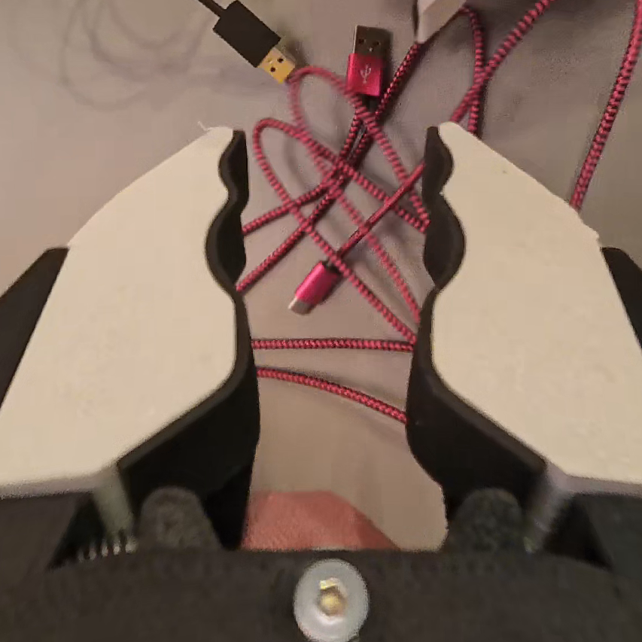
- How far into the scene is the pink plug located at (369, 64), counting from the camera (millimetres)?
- about 221 mm
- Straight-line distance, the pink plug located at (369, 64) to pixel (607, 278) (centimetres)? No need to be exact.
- about 17 cm
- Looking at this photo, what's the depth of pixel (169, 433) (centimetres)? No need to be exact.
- about 7 cm
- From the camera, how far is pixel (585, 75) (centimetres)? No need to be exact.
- about 20 cm
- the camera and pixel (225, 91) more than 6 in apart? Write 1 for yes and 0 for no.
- 1
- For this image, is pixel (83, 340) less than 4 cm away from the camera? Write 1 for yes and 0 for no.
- 0
